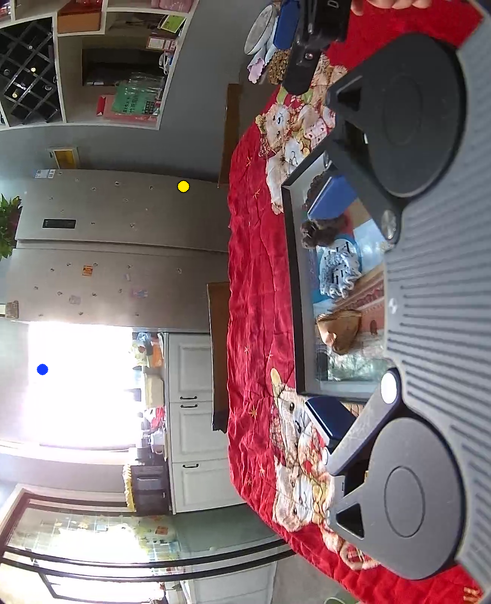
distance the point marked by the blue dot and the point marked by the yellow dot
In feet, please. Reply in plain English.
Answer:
It's about 5.8 feet.
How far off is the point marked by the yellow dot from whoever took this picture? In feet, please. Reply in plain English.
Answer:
The point marked by the yellow dot sits about 5.2 feet away.
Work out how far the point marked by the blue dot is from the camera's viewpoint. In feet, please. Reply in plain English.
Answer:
The camera is 6.0 feet from the point marked by the blue dot.
